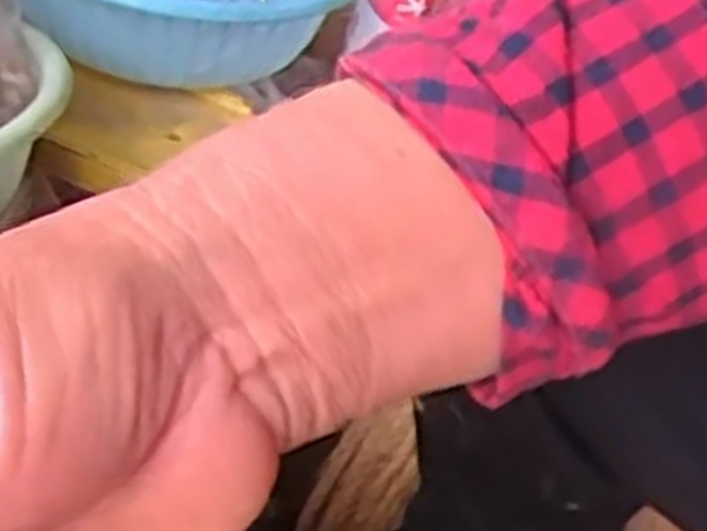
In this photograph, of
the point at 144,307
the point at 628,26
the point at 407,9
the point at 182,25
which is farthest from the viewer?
the point at 407,9

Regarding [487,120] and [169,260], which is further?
[487,120]

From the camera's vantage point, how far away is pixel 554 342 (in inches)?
9.66

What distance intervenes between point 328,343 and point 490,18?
0.081 meters

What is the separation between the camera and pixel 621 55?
0.804 ft

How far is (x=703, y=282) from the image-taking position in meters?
0.261

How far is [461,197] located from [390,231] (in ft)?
0.055

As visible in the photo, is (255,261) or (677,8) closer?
(255,261)

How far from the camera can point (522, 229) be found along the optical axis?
0.755 feet

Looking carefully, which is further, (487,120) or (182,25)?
(182,25)

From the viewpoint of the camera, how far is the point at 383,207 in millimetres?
225

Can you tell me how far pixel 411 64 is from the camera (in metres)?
0.236

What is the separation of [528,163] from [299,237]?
0.048 meters

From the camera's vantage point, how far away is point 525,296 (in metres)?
0.235

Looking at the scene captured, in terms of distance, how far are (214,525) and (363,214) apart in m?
0.064

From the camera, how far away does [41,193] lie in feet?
1.990

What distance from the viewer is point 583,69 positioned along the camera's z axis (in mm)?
244

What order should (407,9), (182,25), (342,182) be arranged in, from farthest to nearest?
(407,9) > (182,25) > (342,182)

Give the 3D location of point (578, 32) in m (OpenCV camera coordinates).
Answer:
(0.048, -0.049, 0.247)

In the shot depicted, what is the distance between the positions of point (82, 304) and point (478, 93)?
9.0 cm

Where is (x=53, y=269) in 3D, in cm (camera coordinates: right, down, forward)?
(-4.9, 0.1, 19.1)

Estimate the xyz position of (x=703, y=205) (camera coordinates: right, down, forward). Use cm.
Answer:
(7.5, -1.3, 25.0)
